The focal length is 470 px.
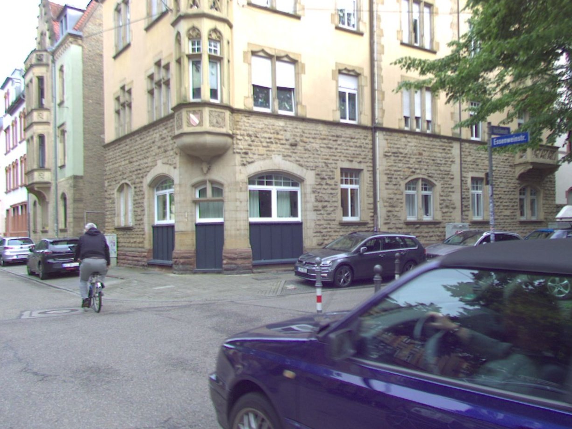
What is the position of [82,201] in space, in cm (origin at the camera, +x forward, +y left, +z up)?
(2700, 1130, 72)

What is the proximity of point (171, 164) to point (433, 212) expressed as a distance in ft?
36.6

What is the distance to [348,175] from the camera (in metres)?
20.7

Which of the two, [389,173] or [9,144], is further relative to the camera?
[9,144]

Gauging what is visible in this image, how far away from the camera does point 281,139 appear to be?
16.5 metres

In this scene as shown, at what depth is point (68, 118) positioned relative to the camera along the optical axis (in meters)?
27.4

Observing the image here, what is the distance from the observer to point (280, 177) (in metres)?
17.1

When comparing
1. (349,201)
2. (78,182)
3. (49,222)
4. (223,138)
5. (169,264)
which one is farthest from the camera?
(49,222)

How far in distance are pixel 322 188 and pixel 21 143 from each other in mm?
31330

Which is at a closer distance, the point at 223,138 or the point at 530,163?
the point at 223,138

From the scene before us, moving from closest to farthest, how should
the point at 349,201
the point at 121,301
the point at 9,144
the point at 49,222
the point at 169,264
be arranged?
the point at 121,301
the point at 169,264
the point at 349,201
the point at 49,222
the point at 9,144

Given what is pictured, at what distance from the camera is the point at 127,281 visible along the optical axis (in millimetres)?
15078

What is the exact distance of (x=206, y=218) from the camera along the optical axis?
54.2 ft

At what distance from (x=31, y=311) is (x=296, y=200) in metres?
10.5

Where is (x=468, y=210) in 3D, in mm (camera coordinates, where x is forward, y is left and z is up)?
(21043, -8502, 213)

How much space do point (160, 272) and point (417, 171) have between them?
1097 cm

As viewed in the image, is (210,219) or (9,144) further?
(9,144)

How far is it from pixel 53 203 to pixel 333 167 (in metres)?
20.0

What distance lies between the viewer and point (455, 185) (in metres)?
20.6

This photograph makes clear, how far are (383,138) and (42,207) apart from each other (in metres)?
24.4

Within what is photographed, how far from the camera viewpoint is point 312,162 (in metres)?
17.1

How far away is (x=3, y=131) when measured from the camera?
1754 inches

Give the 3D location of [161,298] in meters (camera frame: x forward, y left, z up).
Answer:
(11.71, 3.03, -2.01)
